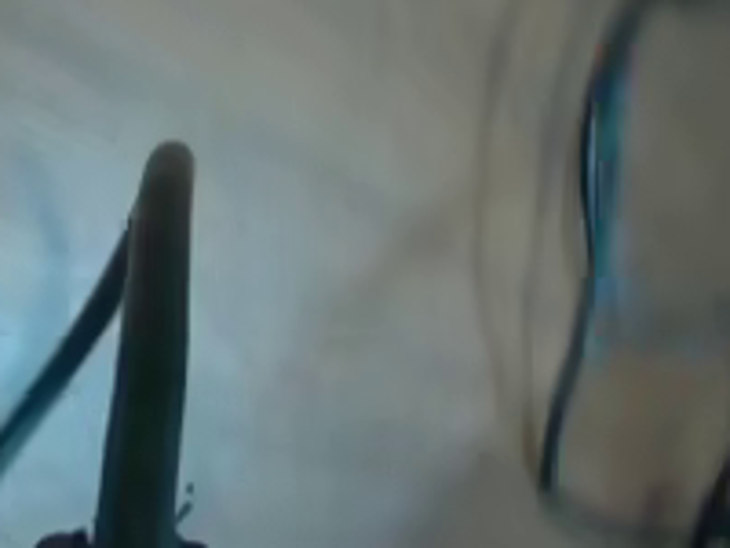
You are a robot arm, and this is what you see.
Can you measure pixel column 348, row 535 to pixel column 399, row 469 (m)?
0.027 metres.

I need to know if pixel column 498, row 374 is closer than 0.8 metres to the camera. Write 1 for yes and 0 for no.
1

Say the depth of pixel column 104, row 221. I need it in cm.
24.1 centimetres.

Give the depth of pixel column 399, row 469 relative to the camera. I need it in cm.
36.4 centimetres.

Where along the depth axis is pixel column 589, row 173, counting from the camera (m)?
0.433 metres.

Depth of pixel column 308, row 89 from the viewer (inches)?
11.4 inches.

